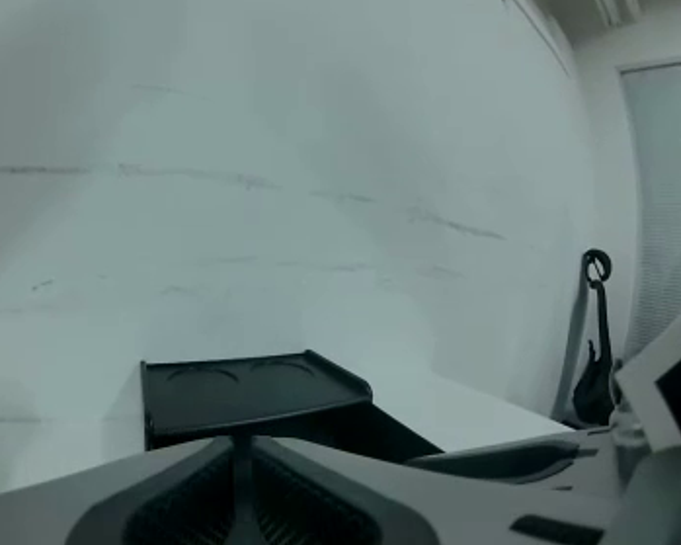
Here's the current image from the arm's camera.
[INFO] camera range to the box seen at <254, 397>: 10.9 inches.
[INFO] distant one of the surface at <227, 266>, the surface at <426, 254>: The surface at <426, 254>.
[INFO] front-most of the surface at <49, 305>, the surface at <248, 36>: The surface at <49, 305>.
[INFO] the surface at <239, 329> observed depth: 14.0 inches.
